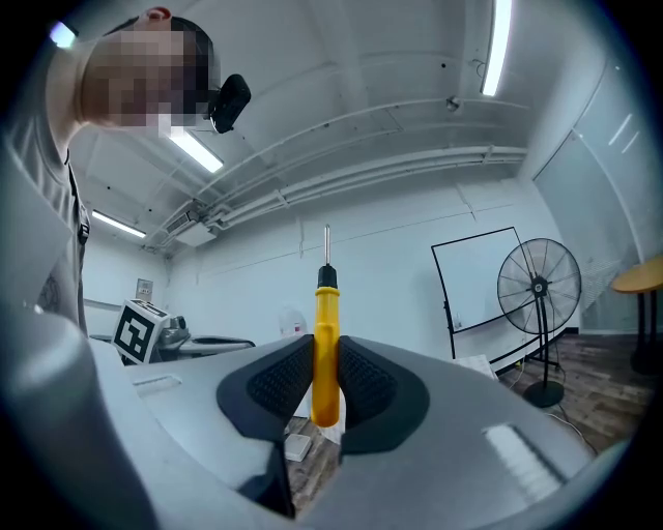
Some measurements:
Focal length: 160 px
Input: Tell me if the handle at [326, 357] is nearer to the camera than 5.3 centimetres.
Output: No
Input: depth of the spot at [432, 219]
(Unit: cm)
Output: 156
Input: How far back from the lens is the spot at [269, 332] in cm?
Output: 168
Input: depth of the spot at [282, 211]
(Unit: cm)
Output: 203
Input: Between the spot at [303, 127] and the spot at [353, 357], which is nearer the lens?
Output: spot at [353, 357]
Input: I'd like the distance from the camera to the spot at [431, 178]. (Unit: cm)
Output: 166
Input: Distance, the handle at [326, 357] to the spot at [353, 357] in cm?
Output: 2
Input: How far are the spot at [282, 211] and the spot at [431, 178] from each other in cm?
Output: 202
